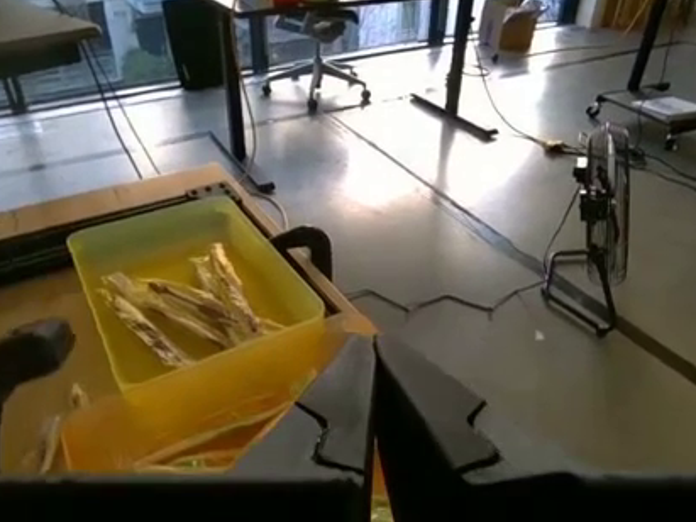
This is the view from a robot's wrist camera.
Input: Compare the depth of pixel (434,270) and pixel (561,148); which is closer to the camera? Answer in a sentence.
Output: From the camera's viewpoint, the closer of pixel (434,270) and pixel (561,148) is pixel (434,270).
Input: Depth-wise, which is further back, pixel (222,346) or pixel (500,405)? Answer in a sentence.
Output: Checking pixel (222,346) against pixel (500,405), the farther from the camera turns out to be pixel (500,405).
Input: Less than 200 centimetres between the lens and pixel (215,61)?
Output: no
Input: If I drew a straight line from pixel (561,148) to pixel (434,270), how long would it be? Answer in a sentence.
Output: Taking depth into account, pixel (561,148) and pixel (434,270) are 138 centimetres apart.
